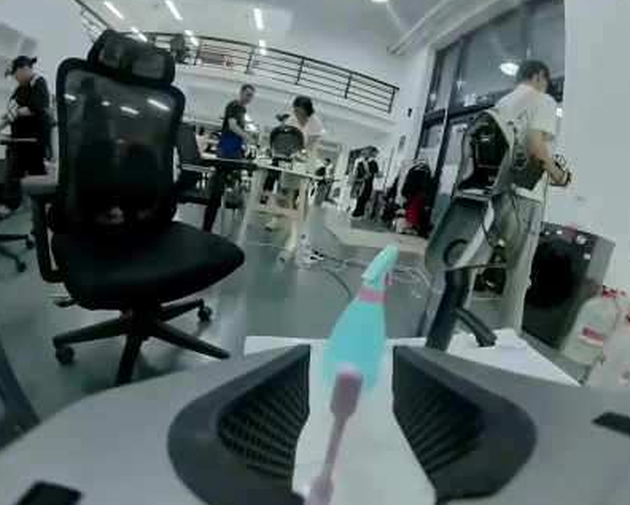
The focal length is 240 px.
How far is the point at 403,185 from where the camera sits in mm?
4293

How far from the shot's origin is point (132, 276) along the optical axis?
1.628ft

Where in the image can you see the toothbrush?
[334,440]

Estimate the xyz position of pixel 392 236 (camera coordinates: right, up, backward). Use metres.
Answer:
(1.271, 0.257, -3.811)

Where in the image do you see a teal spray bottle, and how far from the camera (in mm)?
(358, 319), 293 mm

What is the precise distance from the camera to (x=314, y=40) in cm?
458.7

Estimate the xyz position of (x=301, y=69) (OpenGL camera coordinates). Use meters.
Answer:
(-0.445, 4.262, -4.770)

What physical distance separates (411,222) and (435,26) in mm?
4337

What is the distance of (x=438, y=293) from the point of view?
6.297 ft

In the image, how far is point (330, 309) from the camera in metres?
1.426

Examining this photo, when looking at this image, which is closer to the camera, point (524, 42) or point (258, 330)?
point (258, 330)

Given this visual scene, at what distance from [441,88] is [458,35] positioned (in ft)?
3.964

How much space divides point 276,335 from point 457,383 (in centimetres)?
115.0

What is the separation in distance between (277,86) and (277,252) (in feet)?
14.700

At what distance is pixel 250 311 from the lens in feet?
4.173

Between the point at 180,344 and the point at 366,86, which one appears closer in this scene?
the point at 180,344

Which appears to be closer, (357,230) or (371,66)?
(357,230)

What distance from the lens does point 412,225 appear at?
428.3 centimetres

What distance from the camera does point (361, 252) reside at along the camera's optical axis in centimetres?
270.2
